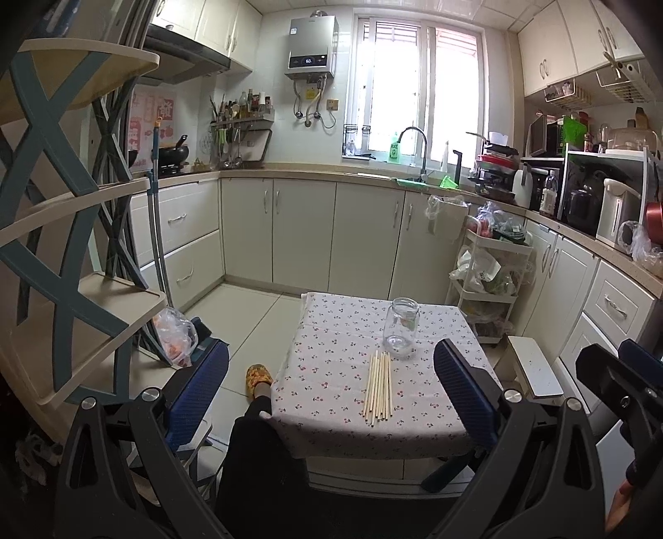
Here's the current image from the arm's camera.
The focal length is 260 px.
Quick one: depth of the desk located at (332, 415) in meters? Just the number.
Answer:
0.42
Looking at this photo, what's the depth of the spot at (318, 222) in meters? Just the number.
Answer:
1.44
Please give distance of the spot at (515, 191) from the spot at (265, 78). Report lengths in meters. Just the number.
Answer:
2.01
